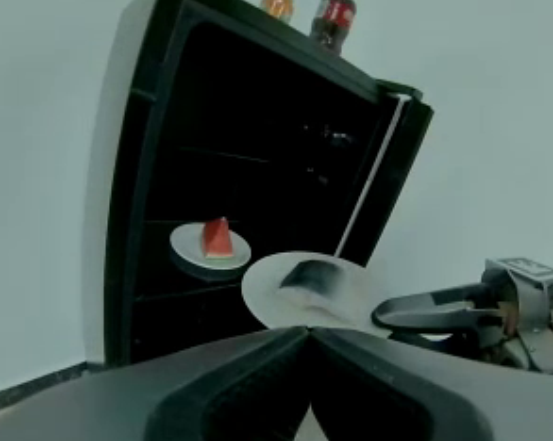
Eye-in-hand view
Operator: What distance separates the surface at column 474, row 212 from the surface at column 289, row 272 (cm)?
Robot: approximately 62.3cm
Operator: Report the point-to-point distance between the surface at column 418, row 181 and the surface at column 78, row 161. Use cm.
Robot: approximately 81.2cm
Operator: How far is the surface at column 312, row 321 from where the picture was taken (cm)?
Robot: approximately 23.0cm
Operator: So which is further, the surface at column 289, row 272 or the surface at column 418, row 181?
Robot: the surface at column 418, row 181
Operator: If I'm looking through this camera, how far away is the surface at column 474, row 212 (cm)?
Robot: approximately 64.4cm
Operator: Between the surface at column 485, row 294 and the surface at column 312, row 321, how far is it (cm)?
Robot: approximately 15.4cm
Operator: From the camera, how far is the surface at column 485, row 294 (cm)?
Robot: approximately 20.9cm
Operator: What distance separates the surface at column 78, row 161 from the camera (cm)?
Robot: approximately 50.0cm
